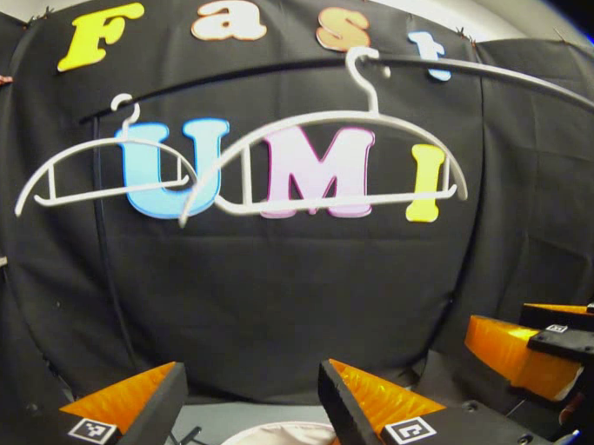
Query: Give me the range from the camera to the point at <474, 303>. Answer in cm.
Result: roughly 100.9 centimetres
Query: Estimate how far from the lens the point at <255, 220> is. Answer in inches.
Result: roughly 29.8 inches
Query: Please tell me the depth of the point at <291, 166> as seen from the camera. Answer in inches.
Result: roughly 30.5 inches
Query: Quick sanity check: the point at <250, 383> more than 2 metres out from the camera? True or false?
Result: false
